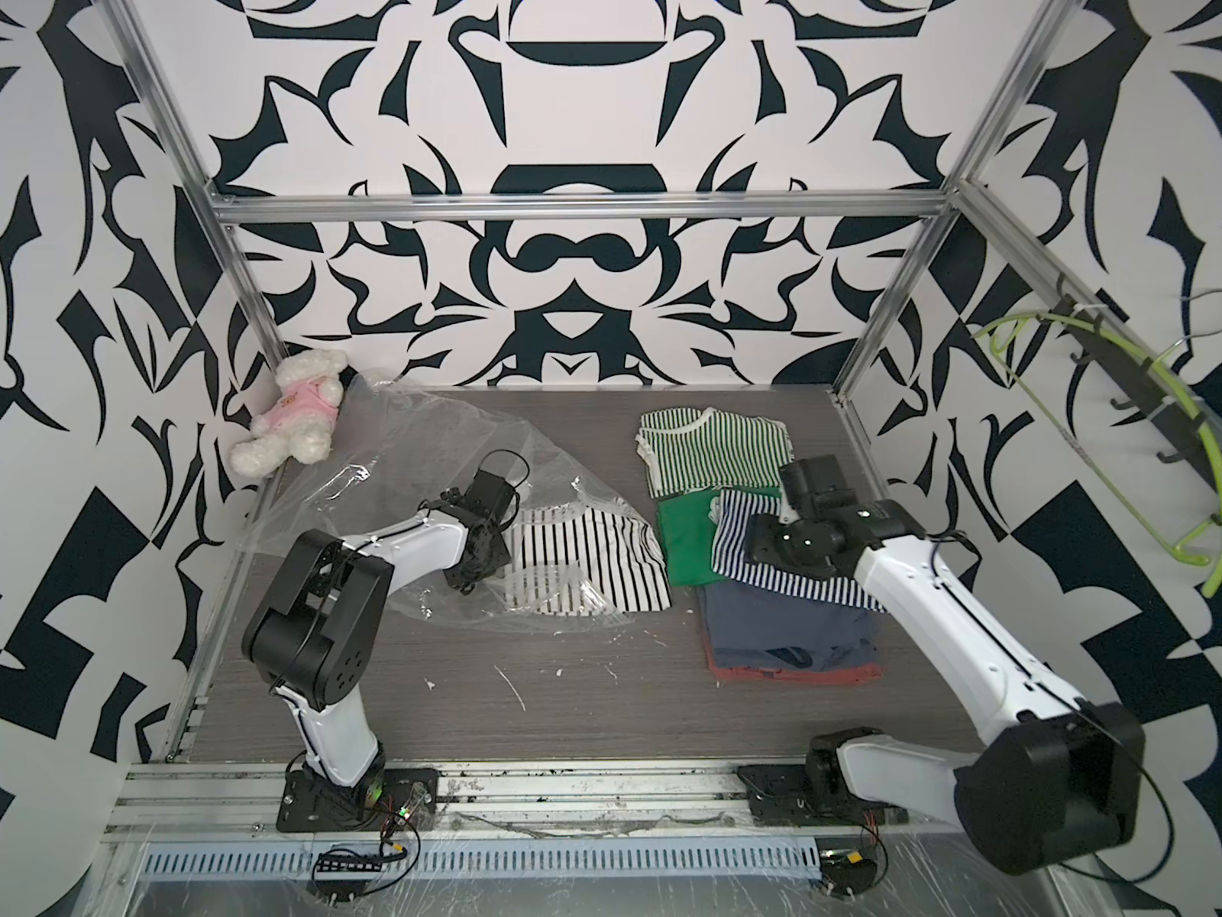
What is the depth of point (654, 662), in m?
0.872
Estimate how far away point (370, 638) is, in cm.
50.5
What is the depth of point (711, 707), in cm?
83.9
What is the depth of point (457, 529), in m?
0.667
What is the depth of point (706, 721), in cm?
82.4
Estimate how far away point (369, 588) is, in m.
0.488
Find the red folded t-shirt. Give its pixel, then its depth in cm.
(864, 675), 83.0 cm
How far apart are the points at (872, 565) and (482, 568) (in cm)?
50.5
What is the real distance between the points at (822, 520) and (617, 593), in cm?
40.3
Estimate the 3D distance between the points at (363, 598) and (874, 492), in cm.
98.6
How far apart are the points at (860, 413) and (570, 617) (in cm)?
80.4
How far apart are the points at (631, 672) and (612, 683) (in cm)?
3.5
